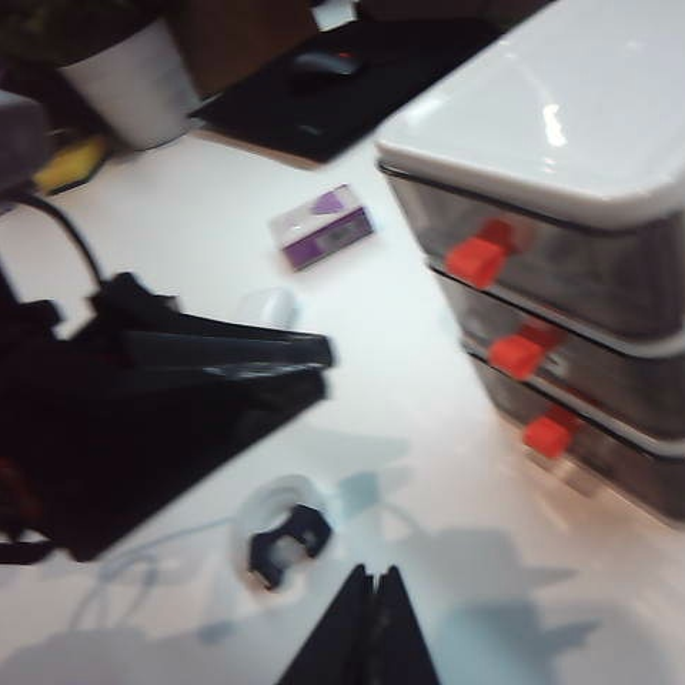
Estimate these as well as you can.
| L/R offset from the fingertips to the drawer @ (617, 281) | Right: 6 cm. |
| remaining end effector advance to the drawer @ (617, 281) | 11 cm. |
